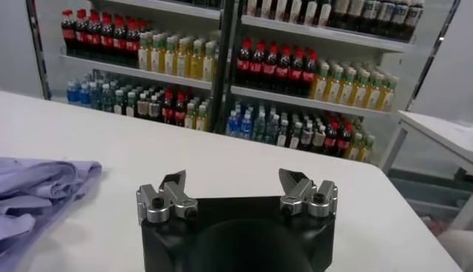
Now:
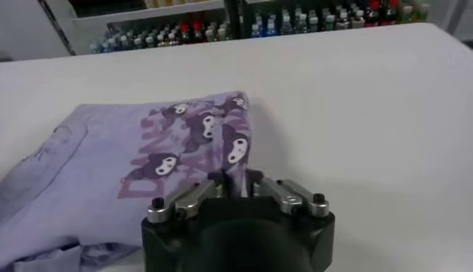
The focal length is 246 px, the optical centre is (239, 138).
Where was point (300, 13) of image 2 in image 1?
[274, 113]
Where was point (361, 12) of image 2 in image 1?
[324, 128]
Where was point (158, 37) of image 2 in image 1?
[141, 95]
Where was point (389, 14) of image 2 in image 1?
[344, 135]
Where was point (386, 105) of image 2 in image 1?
[345, 243]
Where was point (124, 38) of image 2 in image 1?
[107, 86]
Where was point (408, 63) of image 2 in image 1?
[363, 203]
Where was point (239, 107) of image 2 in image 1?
hidden
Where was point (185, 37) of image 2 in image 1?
[166, 103]
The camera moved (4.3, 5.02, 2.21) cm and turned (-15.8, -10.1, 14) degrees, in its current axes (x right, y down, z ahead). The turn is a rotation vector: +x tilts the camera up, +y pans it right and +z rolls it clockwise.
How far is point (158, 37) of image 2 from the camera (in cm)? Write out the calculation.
In image 1: (141, 95)
Lens distortion: small
Corrected for the turn = (141, 95) rotated by (15.8, 10.1, -14) degrees = (167, 46)
Parallax in x = 167 − 158 = 9 px, too small to triangulate
Depth by eye ≈ 140.3 cm
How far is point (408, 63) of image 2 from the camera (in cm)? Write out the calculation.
In image 1: (363, 203)
Lens distortion: small
Corrected for the turn = (363, 203) rotated by (15.8, 10.1, -14) degrees = (425, 97)
Parallax in y = 97 − 63 = 34 px
Pixels from centre = 97 − 138 = -41 px
Depth = (focal length × move down − pixels from centre × move ahead) / parallax = (246 × 5.02 − (-41) × 2.21) / 34 = (1234.92 − (-90.61)) / 34 = 1325.53 / 34 = 39.0 cm
